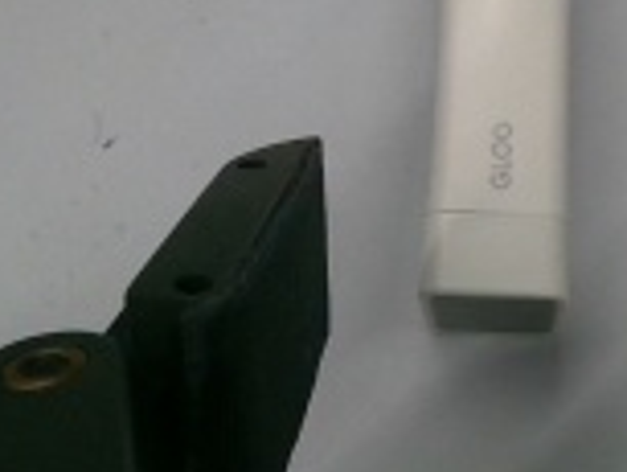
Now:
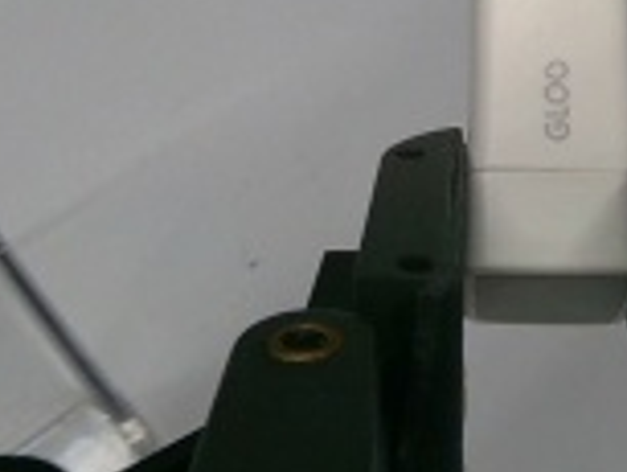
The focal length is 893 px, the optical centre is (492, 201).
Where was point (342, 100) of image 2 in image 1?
out of view
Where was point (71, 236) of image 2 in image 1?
out of view
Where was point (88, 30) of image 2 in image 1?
out of view
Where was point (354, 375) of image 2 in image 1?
on the gripper
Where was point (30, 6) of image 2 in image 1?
out of view
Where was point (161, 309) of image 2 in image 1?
out of view
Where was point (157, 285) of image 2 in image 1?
out of view
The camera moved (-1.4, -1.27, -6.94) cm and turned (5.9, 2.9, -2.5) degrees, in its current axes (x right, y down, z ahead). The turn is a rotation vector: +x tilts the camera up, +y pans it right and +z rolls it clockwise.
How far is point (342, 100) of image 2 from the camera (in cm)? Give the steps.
Match in image 1: out of view, so can't triangulate
Depth by eye ≈ 24.1 cm
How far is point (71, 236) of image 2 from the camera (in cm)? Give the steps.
Match in image 1: out of view, so can't triangulate
Depth by eye ≈ 21.4 cm
